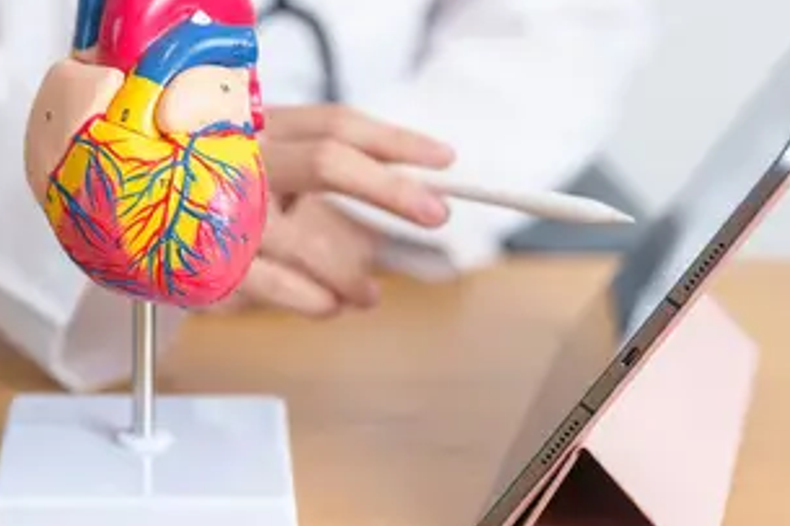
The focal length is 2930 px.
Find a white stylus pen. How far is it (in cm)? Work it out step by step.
Location: (521, 198)
Endpoints: (402, 169), (633, 221)
Span in the image = sqrt((633 - 402)**2 + (221 - 169)**2) = 237 px
True span ~ 8.7 cm
Distance = focal length * true span / span in the image = 2930 * 8.7 / 237 = 107.6 cm
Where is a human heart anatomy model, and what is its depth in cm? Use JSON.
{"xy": [156, 117], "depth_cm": 100.1}
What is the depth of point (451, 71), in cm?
134.2
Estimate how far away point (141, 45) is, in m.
1.01
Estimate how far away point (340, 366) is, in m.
1.23
